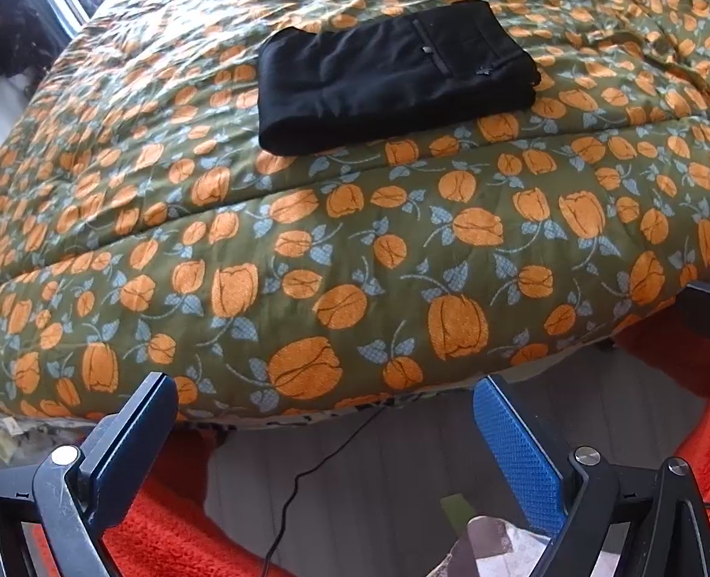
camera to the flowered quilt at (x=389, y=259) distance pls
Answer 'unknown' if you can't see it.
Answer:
Around 29.7 cm
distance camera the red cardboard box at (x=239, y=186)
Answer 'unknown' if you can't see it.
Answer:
unknown
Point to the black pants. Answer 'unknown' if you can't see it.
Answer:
(x=389, y=75)
